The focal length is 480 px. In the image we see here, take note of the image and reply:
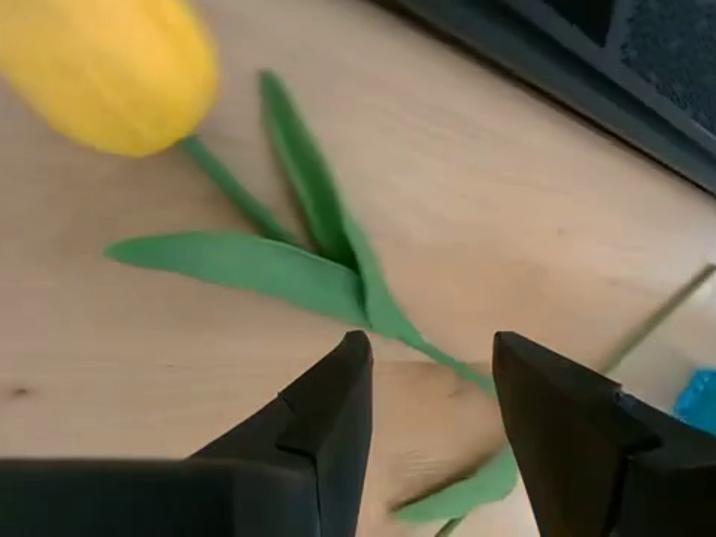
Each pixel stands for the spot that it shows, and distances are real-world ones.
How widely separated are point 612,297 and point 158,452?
0.235 metres

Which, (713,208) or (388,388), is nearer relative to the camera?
(388,388)

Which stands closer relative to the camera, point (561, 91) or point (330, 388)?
point (330, 388)

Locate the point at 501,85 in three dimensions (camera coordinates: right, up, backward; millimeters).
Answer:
(52, 66, -173)

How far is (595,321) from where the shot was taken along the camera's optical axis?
0.857 ft

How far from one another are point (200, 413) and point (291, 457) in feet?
0.370

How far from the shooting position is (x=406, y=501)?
0.754 ft

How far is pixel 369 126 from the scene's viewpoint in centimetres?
15.2

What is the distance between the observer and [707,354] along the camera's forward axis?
36.5cm

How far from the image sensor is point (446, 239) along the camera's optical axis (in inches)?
7.27

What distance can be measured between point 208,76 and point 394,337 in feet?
0.383

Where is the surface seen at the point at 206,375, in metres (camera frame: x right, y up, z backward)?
(-0.047, -0.034, -0.155)

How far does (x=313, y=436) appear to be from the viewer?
0.062 meters

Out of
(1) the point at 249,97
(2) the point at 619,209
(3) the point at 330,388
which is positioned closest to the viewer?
(3) the point at 330,388

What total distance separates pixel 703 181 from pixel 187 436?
0.271 m

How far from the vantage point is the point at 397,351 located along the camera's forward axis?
19.2 cm

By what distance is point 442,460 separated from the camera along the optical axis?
233 millimetres
